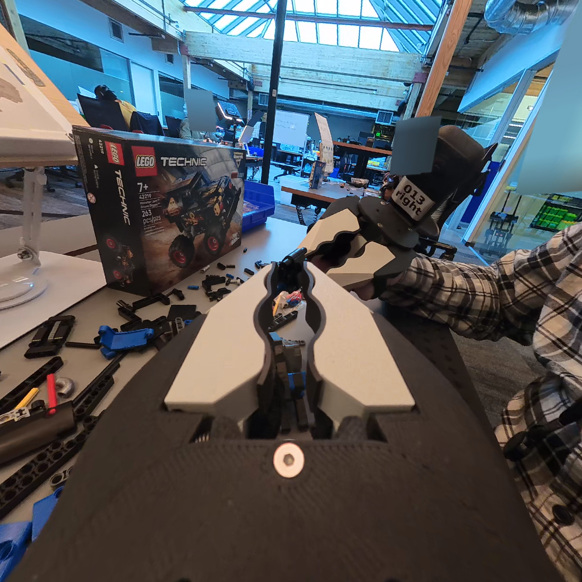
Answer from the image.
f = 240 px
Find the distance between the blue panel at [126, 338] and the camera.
That's 25.7 cm.
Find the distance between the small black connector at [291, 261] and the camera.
That's 14.7 cm.
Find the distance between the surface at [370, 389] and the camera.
That's 6.7 cm.
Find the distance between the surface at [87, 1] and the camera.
That's 460.8 cm.
